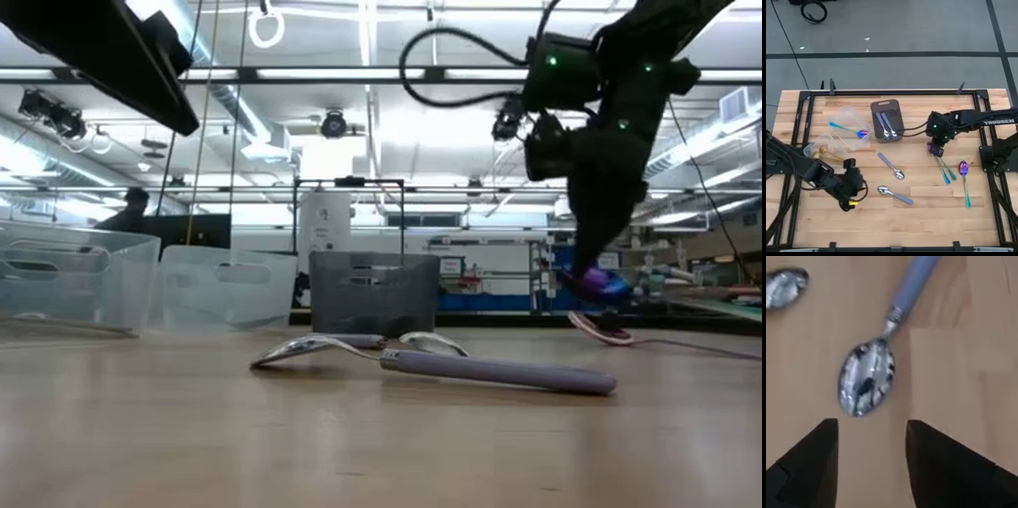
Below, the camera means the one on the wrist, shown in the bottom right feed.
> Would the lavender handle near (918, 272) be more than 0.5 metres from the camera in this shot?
No.
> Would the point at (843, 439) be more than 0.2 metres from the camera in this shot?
Yes.
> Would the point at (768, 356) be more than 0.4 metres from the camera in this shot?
No.
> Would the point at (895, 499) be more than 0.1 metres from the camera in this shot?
Yes.
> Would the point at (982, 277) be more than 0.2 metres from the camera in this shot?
Yes.
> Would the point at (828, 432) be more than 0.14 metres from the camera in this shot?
No.
